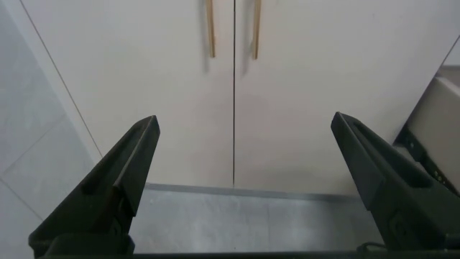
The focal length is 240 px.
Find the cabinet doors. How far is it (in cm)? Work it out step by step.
Position in the image: (324, 93)
Edge pixels: (235, 97), (420, 97)
Apparent size = 420 - 235 = 185 px
Physical size ≈ 41.2 cm
Depth = focal length · physical size / apparent size = 240 · 41.2 / 185 = 53.4 cm
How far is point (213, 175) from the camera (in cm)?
76.3
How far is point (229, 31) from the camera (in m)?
0.450
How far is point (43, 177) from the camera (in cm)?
56.2
